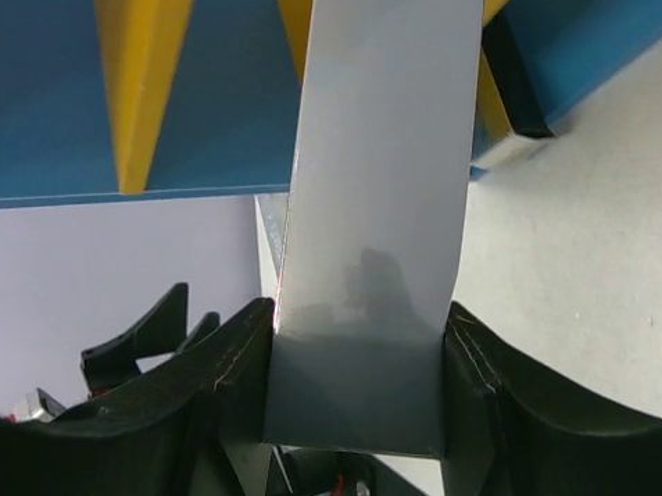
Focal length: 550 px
Is the surface at 423,75 in excess of 25 cm from the lens?
1: No
2: Yes
1
Compared with the surface at 176,99, is the surface at 128,424 closer to the camera?
1: No
2: Yes
2
How far is the surface at 423,75 located from the surface at 176,99?
1: 18.6 cm
2: 54.8 cm
3: 26.7 cm
4: 38.3 cm
3
The surface at 167,174 and the surface at 540,336: which one is nearer to the camera?
1: the surface at 540,336
2: the surface at 167,174
2
please estimate depth for the surface at 93,38
1: 34.5 cm
2: 16.7 cm
3: 8.1 cm
1
Work out how far the surface at 562,71 is from the camera's viewpoint.
1: 34.6 cm
2: 20.9 cm
1
how far away is the surface at 167,174 from the surface at 540,336
1: 20.3 cm
2: 28.6 cm
2
What is the Euclidean distance between the surface at 128,424 and the surface at 562,71?
1: 36.0 cm
2: 74.4 cm
1
